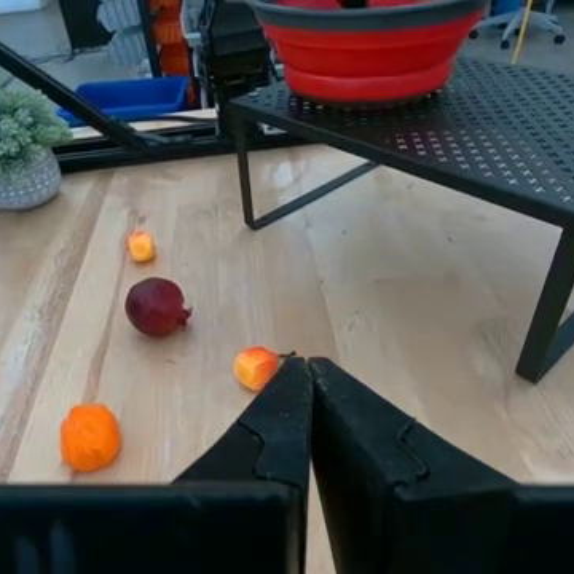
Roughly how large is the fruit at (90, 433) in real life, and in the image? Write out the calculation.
Real size ≈ 4.3 cm
Edges: (90, 404), (90, 471)
Size in pixels = 471 − 404 = 67 px
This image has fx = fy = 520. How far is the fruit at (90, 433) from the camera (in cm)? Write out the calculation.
Depth = focal length × real size / size in pixels = 520 × 4.3 / 67 = 33.4 cm
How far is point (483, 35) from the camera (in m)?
3.640
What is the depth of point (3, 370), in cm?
42.2
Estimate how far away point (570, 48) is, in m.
3.425
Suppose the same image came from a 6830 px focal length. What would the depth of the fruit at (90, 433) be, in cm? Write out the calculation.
Depth = focal length × real size / size in pixels = 6830 × 4.3 / 67 = 438.3 cm
